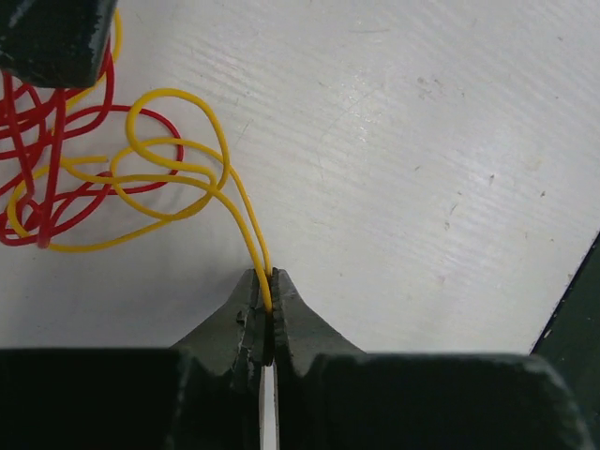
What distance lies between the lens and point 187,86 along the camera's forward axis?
0.129m

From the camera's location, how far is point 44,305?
5.14 inches

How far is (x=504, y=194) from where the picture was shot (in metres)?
0.176

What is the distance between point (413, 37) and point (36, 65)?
124mm

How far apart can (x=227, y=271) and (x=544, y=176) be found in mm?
140

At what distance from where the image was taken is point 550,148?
0.582 ft

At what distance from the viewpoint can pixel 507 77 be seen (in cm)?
16.3

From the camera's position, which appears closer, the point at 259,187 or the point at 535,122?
the point at 259,187

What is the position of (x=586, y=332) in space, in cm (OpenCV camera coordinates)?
(14.4, 5.4, 21.2)

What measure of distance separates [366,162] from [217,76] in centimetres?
6.1

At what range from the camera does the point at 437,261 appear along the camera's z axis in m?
0.173

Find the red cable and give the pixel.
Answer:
(13, 123)

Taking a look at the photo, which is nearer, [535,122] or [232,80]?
[232,80]

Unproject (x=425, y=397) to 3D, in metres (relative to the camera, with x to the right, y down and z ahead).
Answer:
(0.010, 0.013, 0.032)

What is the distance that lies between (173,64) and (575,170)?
0.172 metres

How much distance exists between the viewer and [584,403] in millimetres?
225

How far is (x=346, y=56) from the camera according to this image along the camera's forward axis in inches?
5.59

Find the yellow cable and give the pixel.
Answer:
[258, 245]

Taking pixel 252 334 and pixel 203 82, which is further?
pixel 203 82
